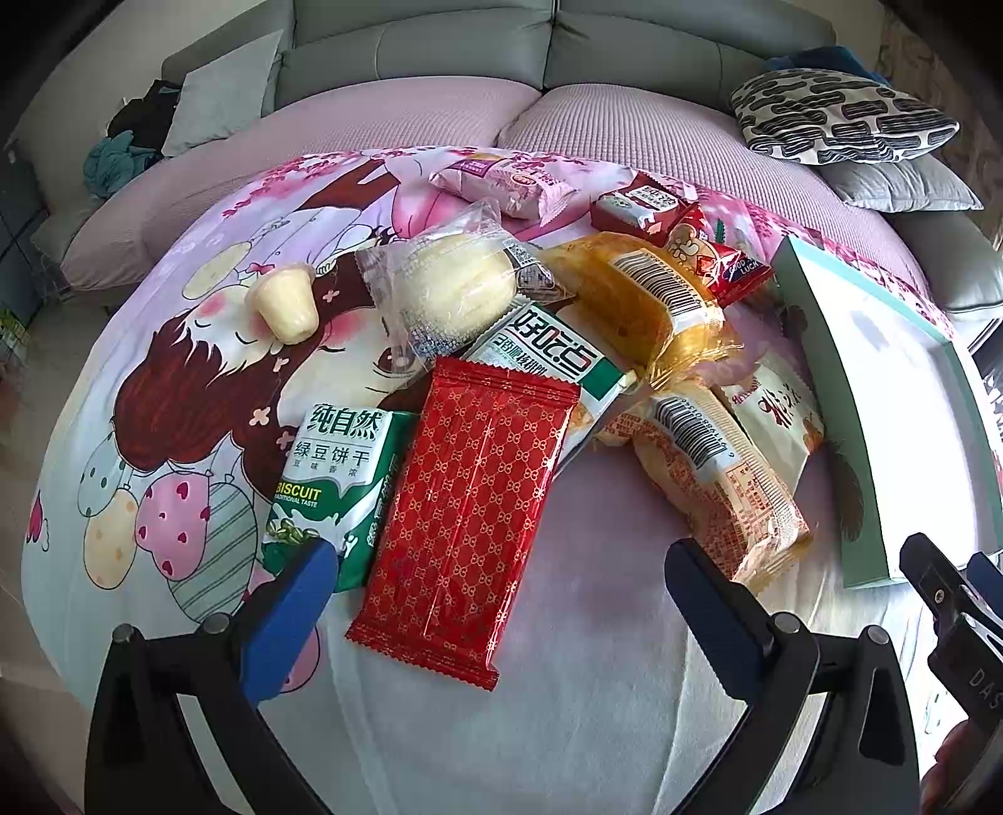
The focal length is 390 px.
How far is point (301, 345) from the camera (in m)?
0.201
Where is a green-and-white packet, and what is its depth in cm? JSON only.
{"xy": [552, 352], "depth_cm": 16.2}
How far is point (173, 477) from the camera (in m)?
0.155
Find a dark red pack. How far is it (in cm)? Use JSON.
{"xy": [640, 204], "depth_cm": 23.0}
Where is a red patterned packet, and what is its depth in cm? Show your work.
Location: (471, 521)
Edges: (395, 492), (533, 538)
Apparent size = sqrt((533 - 395)^2 + (538 - 492)^2) = 145 px
Real size ≈ 5.4 cm
Distance from the camera = focal length * real size / apparent size = 390 * 5.4 / 145 = 14.5 cm
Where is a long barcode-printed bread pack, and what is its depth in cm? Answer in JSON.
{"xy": [715, 477], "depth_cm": 11.5}
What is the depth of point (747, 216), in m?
0.275
